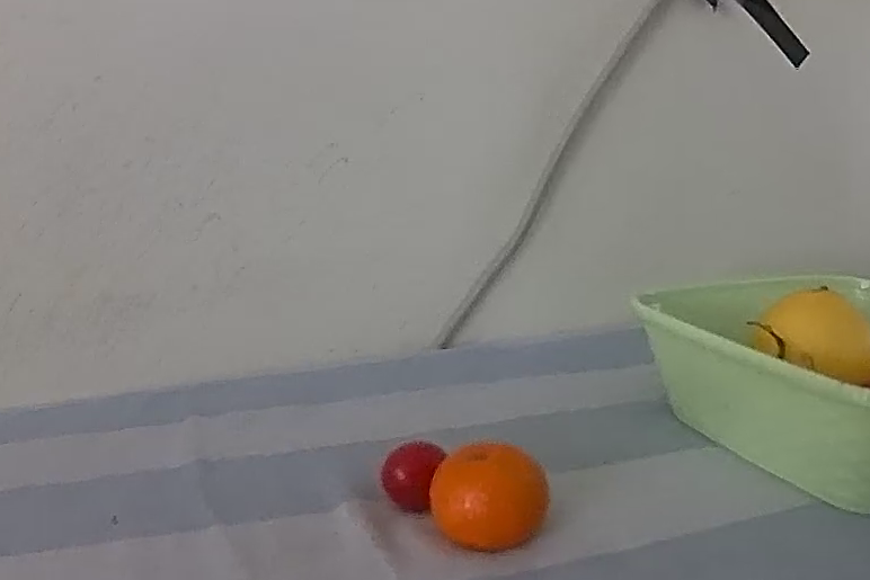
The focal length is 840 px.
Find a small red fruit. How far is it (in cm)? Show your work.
Pixel: (413, 473)
Edge pixels: (398, 508), (420, 440)
Size in pixels = √((420 − 398)² + (508 − 440)²) = 71 px
True size ≈ 2.5 cm
Distance = focal length × true size ÷ size in pixels = 840 × 2.5 ÷ 71 = 29.6 cm
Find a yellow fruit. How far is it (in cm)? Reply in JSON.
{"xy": [820, 337], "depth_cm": 34.3}
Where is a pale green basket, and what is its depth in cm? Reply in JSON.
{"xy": [854, 434], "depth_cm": 27.6}
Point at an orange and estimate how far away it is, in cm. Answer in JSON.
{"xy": [490, 497], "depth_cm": 26.1}
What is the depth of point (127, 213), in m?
0.39
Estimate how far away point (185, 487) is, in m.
0.31
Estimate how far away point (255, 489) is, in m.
0.30
